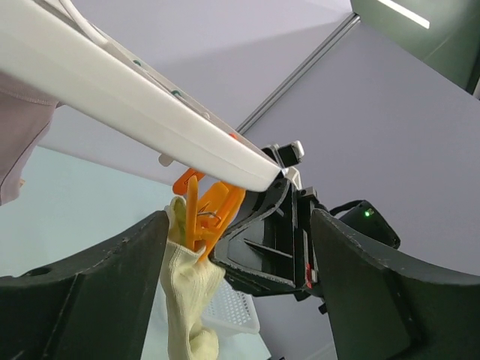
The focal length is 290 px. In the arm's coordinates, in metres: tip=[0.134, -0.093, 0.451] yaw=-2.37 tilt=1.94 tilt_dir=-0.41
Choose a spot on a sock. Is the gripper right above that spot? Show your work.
Sock: at (187, 292)
Where the gripper would land: below the picture
Offset right in the picture ≈ 0.020 m
Offset up in the picture ≈ 0.019 m
Picture right, in the arm's axes = (cos(yaw), sin(yaw)) = (cos(-2.37), sin(-2.37)) = (-0.717, -0.697)
Picture up, in the arm's axes = (-sin(yaw), cos(yaw)) = (0.697, -0.717)
Move = offset right × picture right + offset up × picture up = 0.020 × (-0.717, -0.697) + 0.019 × (0.697, -0.717) = (-0.001, -0.028) m
Goal = tip + move = (0.134, -0.093) + (-0.001, -0.028) = (0.133, -0.121) m
Length of the move = √((-0.001)² + (-0.028)²) = 0.028 m
Lined up (within 0.02 m)? 0.028 ≥ 0.02, so no
